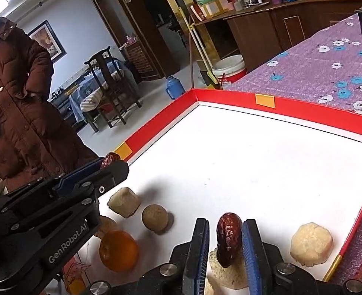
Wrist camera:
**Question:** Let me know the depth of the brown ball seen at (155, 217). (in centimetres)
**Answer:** 17.6 centimetres or so.

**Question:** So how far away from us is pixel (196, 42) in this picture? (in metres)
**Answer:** I'd say 2.013 metres.

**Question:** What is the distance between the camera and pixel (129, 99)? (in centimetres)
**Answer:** 337.8 centimetres or so.

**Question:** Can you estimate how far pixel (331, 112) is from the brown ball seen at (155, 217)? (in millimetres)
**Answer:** It comes to 177 millimetres.

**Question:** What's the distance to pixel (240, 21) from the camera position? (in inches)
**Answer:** Looks like 55.4 inches.

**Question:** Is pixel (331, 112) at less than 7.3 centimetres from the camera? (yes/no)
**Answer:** No.

